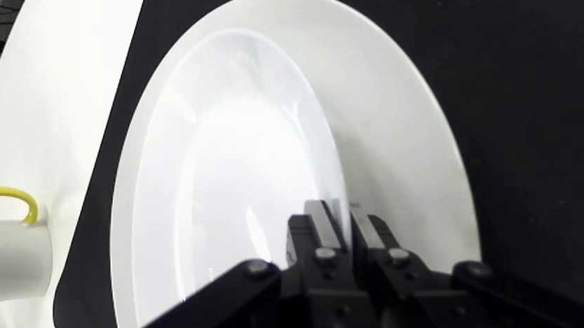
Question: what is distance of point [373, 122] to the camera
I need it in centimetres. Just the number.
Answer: 18.3

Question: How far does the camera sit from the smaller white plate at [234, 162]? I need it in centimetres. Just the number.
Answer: 24.3

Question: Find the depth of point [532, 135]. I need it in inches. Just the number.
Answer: 6.3

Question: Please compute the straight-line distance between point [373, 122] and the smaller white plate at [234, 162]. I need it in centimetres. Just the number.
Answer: 8.6

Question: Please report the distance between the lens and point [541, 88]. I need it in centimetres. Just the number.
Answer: 15.8

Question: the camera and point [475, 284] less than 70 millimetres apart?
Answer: nope

